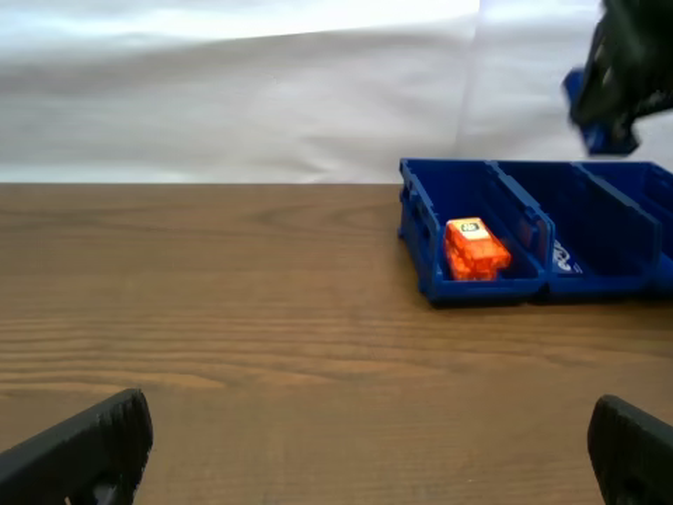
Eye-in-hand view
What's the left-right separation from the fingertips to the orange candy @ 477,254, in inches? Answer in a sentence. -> Measured left/right from the fingertips, the orange candy @ 477,254 sits 3.3 in right.
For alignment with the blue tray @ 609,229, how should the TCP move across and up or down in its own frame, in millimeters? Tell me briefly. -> It's 218 mm right and 100 mm down.
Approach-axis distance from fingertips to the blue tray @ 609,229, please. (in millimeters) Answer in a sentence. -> Depth-wise, along the approach, the blue tray @ 609,229 lies in front of the fingers by 345 mm.
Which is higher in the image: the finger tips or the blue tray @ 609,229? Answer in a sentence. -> The blue tray @ 609,229 is higher in the image.
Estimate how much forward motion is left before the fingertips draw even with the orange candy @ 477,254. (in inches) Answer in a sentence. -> The axial distance from the jaws to the orange candy @ 477,254 is 11.4 in.
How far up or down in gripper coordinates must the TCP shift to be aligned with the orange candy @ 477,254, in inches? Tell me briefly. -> Shift 4.1 in down.
